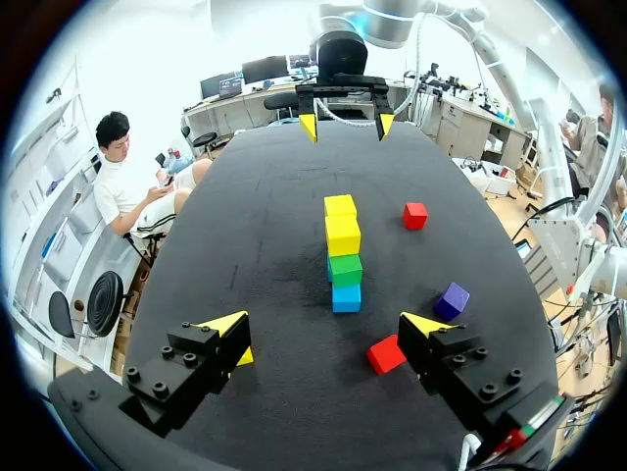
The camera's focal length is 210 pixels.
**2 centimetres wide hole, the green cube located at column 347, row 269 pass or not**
no

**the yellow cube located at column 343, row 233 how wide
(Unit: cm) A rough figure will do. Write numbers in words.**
three centimetres

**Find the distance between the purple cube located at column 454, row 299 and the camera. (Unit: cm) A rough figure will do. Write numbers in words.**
twenty centimetres

